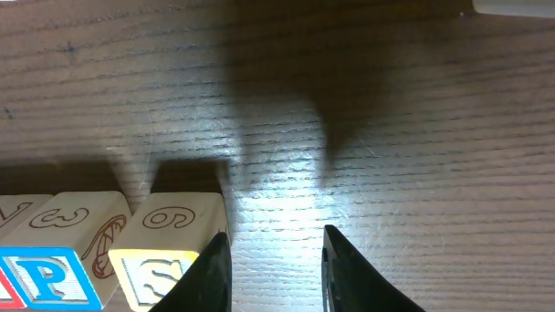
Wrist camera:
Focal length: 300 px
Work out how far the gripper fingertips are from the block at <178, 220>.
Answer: 32 mm
